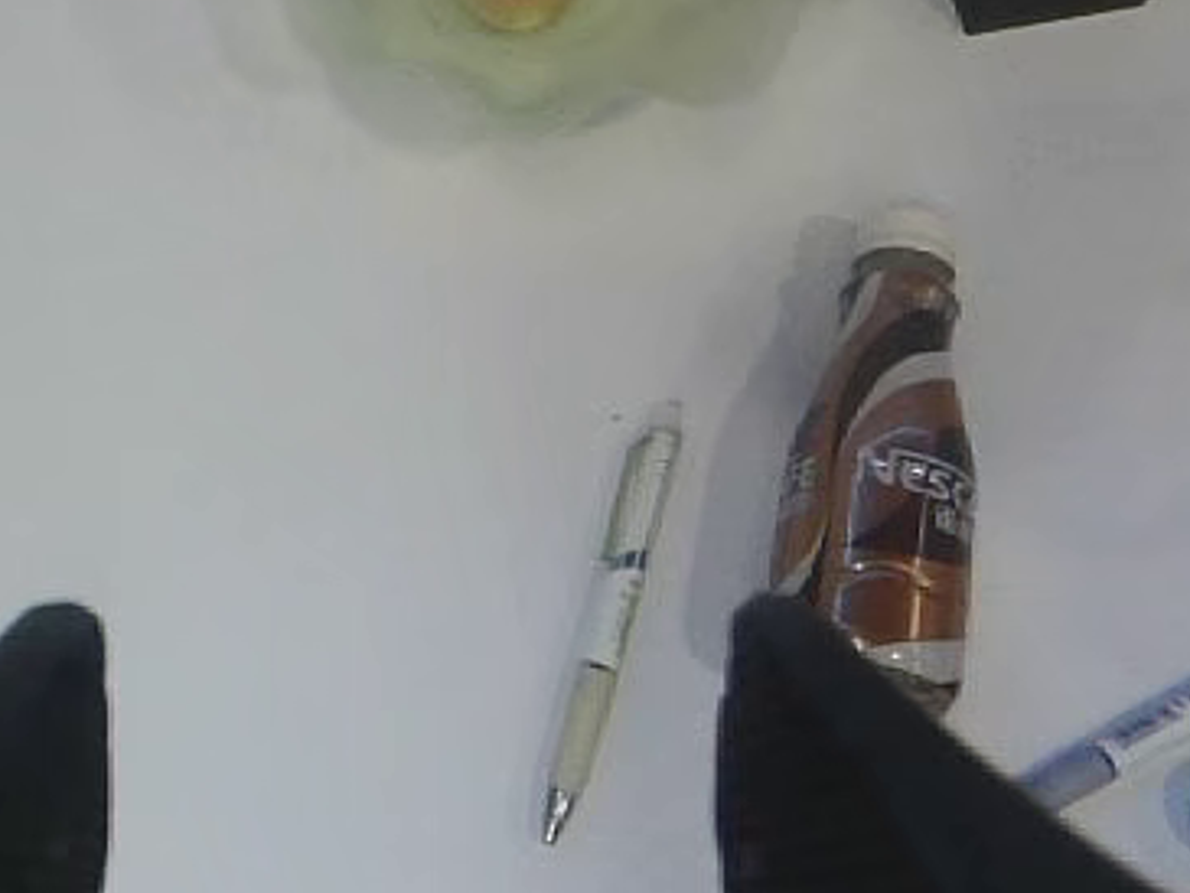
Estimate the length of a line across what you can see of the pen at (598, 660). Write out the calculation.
Real size: about 14.9 cm
Edges: (551, 843), (665, 402)
Size in pixels = sqrt((665 - 551)^2 + (843 - 402)^2) = 455 px
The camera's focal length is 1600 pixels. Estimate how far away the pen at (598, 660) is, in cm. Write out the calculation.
Depth = focal length * real size / size in pixels = 1600 * 14.9 / 455 = 52.4 cm
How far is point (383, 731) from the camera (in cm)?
50.1
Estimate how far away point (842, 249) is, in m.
0.570
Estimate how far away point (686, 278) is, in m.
0.565
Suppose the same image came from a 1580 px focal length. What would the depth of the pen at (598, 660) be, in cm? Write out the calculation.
Depth = focal length * real size / size in pixels = 1580 * 14.9 / 455 = 51.7 cm
